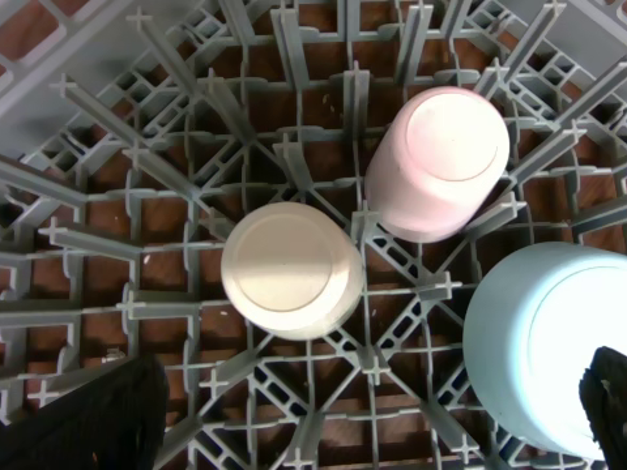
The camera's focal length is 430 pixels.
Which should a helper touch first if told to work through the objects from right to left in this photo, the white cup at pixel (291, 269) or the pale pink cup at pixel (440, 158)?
the pale pink cup
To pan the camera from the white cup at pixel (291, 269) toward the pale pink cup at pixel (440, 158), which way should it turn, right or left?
right
